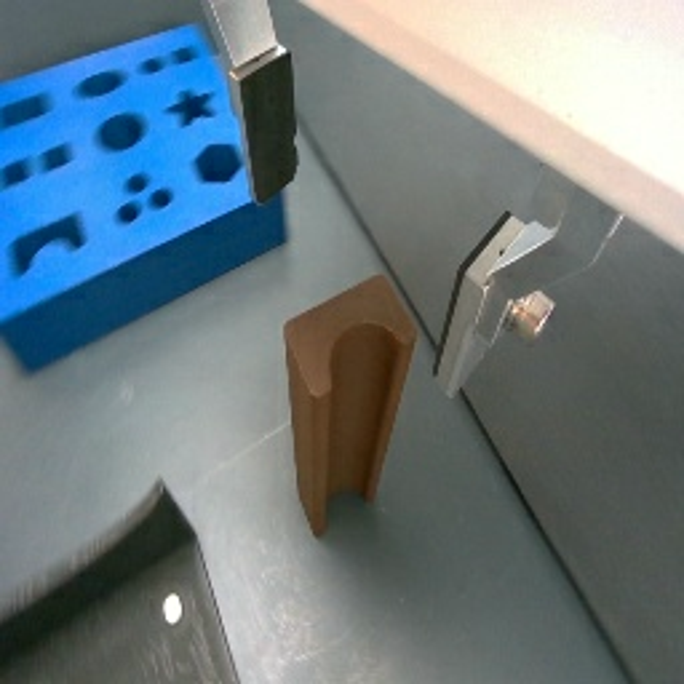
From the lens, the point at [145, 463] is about 296 mm away.
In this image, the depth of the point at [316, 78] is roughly 446 mm.
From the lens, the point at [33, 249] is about 327 mm away.
